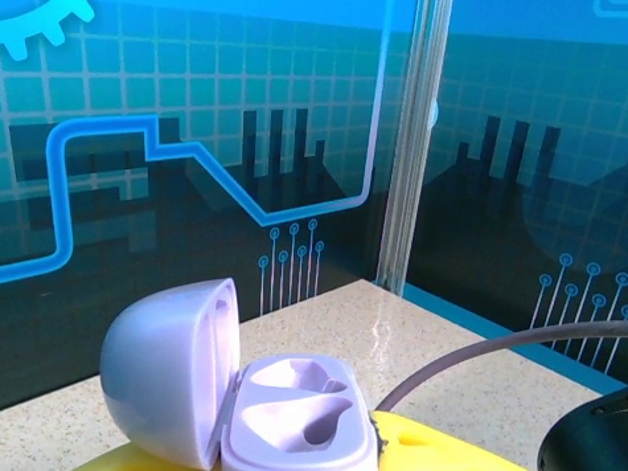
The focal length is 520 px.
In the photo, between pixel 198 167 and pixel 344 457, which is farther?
pixel 198 167

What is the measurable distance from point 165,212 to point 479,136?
470 millimetres

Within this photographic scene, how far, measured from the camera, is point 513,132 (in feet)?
2.42

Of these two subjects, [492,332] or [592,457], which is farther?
[492,332]

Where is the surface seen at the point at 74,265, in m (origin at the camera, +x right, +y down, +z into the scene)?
(-0.254, 0.032, 0.535)

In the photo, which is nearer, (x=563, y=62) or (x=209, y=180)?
(x=209, y=180)

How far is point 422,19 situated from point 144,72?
1.447 feet

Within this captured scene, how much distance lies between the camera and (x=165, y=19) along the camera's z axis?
1.733 ft

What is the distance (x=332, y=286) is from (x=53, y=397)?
45.0cm

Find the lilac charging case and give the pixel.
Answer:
[298, 446]

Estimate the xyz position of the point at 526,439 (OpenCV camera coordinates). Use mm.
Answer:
(230, 221, 554)

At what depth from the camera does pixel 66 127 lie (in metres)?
0.49

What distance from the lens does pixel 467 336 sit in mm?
751

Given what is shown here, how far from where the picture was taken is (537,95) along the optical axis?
0.71 metres

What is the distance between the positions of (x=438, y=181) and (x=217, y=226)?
0.38 m

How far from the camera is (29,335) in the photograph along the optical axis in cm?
52.3

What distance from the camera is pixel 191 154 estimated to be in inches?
23.47

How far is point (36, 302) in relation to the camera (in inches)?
20.37
